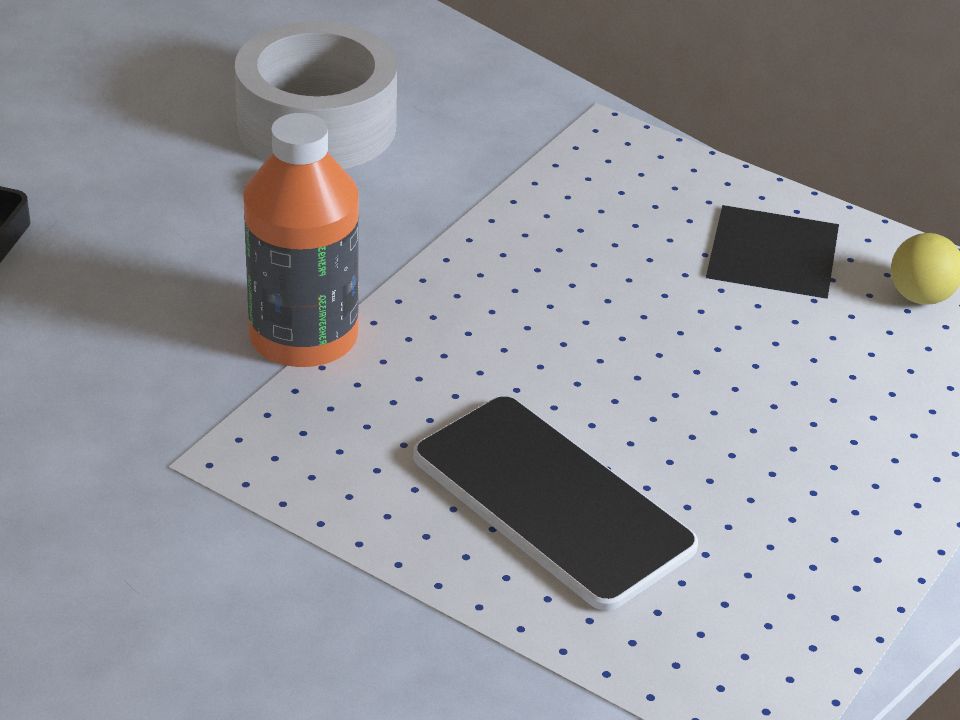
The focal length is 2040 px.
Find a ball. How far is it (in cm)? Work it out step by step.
Pixel: (926, 268)
Edge pixels: (925, 233), (925, 304)
Span in the image = 304 - 233 = 71 px
Physical span ≈ 4.2 cm
Depth = focal length · physical span / span in the image = 2040 · 4.2 / 71 = 120.7 cm
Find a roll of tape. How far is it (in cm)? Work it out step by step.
Pixel: (318, 72)
Edge pixels: (236, 95), (396, 95)
Span in the image = 396 - 236 = 160 px
Physical span ≈ 10.2 cm
Depth = focal length · physical span / span in the image = 2040 · 10.2 / 160 = 130.1 cm
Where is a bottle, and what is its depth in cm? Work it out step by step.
Pixel: (302, 248)
Edge pixels: (245, 239), (358, 239)
Span in the image = 358 - 245 = 113 px
Physical span ≈ 6.2 cm
Depth = focal length · physical span / span in the image = 2040 · 6.2 / 113 = 111.9 cm
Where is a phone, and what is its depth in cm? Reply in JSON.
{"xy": [556, 502], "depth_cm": 107.1}
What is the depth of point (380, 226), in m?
1.26
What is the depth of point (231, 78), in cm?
138.4
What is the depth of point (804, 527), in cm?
107.7
